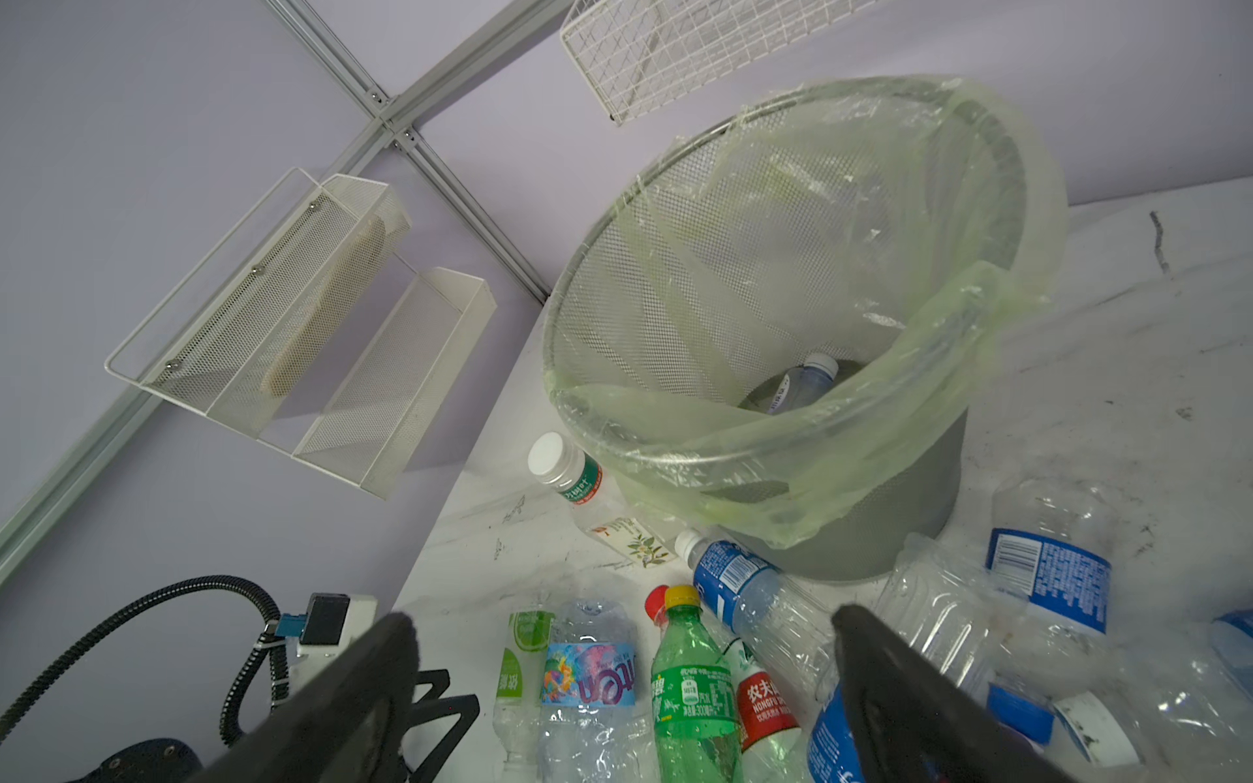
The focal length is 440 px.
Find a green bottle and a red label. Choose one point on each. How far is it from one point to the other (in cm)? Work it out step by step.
Green bottle: at (694, 694), depth ≈ 31.1 cm
Red label: at (767, 716), depth ≈ 31.9 cm
Offset across the image ≈ 5.9 cm
Depth offset = 31.9 - 31.1 = 0.8 cm
Distance = sqrt(offset across the image^2 + depth offset^2) = sqrt(5.9^2 + 0.8^2) = 6.0 cm
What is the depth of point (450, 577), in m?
0.65
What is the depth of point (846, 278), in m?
0.37
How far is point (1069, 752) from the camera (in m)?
0.27
